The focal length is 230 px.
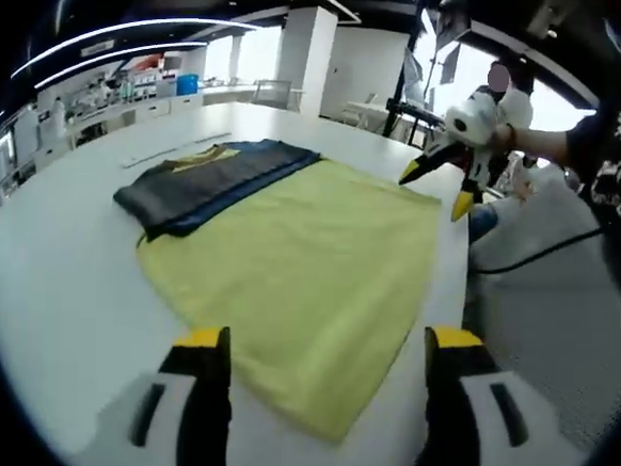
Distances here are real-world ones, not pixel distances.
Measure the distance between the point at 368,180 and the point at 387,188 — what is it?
0.116ft

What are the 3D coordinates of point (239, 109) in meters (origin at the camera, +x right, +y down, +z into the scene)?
(-0.317, -0.537, 0.843)

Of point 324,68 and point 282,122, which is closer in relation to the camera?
point 282,122

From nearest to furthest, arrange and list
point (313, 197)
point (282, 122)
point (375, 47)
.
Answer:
point (313, 197), point (282, 122), point (375, 47)

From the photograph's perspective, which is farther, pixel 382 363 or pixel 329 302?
pixel 329 302

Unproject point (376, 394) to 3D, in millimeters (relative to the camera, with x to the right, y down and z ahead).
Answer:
(40, 103, 113)

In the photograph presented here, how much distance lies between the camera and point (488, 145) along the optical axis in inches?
9.14

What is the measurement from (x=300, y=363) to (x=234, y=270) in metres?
0.095

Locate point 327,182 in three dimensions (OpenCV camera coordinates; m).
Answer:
(0.024, -0.076, 0.335)

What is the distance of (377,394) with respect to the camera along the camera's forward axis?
0.113 meters

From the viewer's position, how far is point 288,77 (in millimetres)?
3570

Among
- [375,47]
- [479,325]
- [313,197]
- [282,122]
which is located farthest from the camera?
[375,47]

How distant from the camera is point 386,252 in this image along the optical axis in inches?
8.89

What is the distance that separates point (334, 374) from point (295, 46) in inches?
185.74

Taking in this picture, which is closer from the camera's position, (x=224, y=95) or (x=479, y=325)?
(x=479, y=325)

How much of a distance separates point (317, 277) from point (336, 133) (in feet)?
1.815

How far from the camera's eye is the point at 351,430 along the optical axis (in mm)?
93

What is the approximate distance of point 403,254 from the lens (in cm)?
22.6

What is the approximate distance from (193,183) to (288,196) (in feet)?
0.455

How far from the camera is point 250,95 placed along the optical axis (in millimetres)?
2618

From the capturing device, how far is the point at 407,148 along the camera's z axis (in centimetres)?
64.0

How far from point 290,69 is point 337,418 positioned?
15.325 feet

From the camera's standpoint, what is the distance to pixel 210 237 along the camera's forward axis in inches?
8.29
